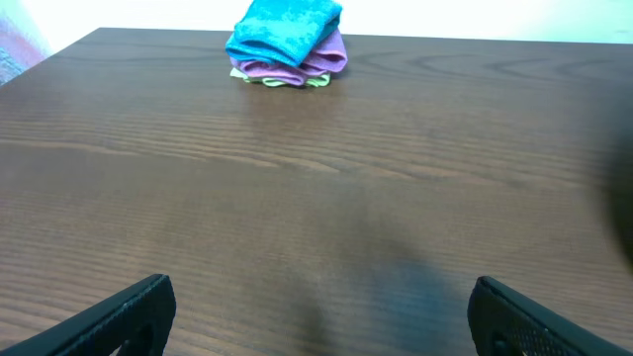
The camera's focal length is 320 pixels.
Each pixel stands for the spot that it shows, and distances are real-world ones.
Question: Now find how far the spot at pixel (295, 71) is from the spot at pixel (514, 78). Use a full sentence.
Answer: The distance from the spot at pixel (514, 78) to the spot at pixel (295, 71) is 12.0 in.

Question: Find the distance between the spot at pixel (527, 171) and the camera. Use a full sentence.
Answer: The spot at pixel (527, 171) sits 12.4 in from the camera.

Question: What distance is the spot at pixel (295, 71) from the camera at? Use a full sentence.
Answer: Along the camera's viewing axis, the spot at pixel (295, 71) is 16.4 in out.

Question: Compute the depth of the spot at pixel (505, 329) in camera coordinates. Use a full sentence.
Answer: The spot at pixel (505, 329) appears at a camera distance of 3.1 in.

